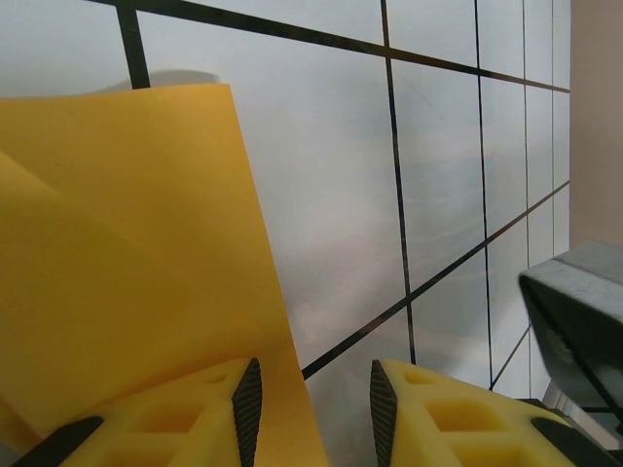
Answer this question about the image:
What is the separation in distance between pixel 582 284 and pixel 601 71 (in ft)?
1.659

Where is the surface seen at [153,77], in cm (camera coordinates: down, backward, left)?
(-3.3, -8.0, 3.3)

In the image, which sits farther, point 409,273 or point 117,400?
point 409,273

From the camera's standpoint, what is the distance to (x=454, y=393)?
0.235 feet

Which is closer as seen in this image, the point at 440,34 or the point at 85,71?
the point at 85,71

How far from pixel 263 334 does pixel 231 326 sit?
0.034 ft

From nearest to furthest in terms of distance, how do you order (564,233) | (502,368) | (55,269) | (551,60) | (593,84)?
(55,269) < (502,368) < (551,60) < (564,233) < (593,84)

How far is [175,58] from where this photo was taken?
0.273 feet

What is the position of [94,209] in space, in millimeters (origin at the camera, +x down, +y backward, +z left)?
(-5, -73, 41)

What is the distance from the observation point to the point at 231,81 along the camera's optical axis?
9.4cm

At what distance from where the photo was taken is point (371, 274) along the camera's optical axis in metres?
0.143

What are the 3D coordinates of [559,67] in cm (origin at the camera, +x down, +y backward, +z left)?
(-16.7, -37.8, -24.7)

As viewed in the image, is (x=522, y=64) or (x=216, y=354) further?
(x=522, y=64)

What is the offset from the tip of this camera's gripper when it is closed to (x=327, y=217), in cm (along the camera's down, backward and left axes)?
(-4.0, -2.9, -0.4)

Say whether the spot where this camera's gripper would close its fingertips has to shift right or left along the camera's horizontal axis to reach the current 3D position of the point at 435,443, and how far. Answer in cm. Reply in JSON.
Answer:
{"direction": "right", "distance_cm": 1.7}

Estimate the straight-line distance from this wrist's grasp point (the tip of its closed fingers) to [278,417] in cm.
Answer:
2.2

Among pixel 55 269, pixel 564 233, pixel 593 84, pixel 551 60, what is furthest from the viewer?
pixel 593 84

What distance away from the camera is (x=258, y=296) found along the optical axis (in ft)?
0.318

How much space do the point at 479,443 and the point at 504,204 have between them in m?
0.236

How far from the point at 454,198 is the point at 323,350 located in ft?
0.378

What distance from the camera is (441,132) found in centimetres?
18.3

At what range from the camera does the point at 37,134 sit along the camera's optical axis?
6.5cm

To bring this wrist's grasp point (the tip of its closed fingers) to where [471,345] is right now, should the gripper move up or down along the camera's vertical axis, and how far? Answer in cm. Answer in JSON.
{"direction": "down", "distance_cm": 3.0}

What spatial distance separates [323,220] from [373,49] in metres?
0.068

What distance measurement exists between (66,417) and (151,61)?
0.230 feet

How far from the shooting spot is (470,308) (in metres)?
0.221

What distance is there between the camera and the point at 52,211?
68 millimetres
